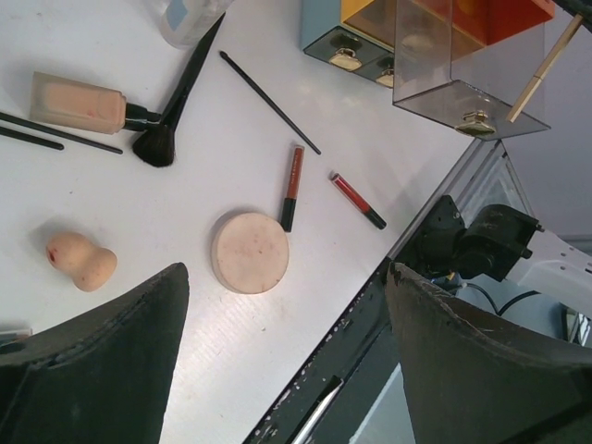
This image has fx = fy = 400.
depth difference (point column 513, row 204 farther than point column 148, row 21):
0.376 m
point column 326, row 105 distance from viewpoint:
0.510 m
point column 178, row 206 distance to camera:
0.391 m
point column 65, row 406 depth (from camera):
0.067 m
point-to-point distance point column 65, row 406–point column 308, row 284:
0.415 m
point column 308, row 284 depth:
0.477 m
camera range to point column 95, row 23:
0.358 m
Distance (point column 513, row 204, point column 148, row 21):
0.694 m
